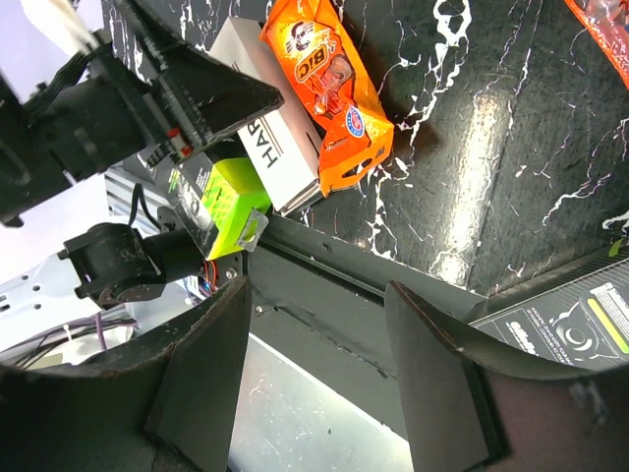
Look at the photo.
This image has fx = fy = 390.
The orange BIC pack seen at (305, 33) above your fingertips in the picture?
Yes.
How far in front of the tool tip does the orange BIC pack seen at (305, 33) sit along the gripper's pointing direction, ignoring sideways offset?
23.2 cm.
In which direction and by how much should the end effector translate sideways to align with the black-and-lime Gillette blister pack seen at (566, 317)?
12.3 cm to the right.
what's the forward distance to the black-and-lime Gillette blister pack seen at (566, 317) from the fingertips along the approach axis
1.0 cm.
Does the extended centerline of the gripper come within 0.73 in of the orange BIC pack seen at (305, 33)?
Yes.
